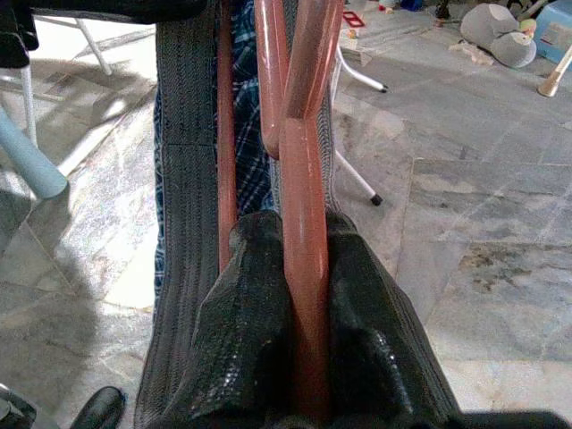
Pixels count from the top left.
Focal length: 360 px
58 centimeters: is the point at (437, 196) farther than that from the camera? Yes
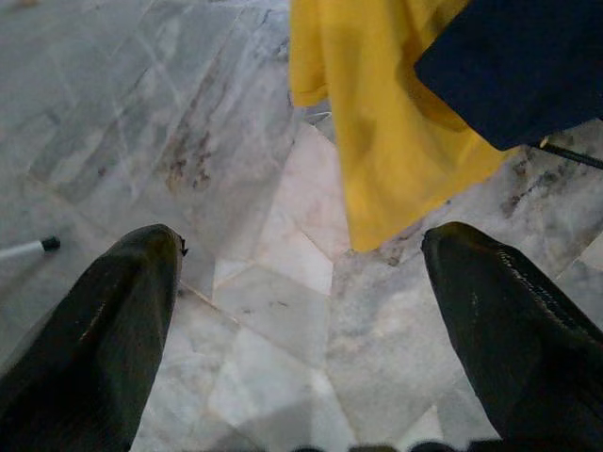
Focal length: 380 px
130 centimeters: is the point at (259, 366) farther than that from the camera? No
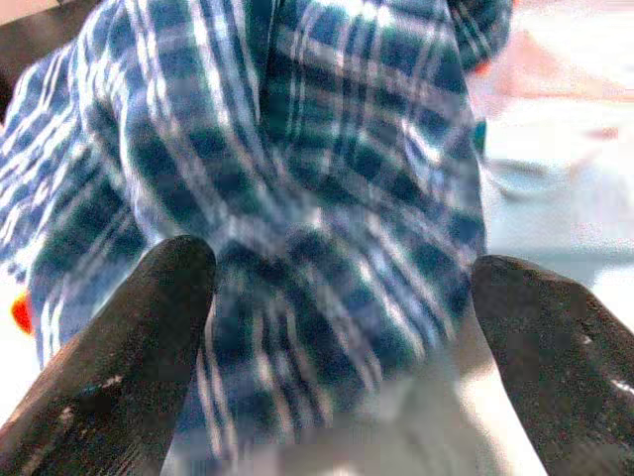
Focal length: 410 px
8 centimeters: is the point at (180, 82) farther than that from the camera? Yes
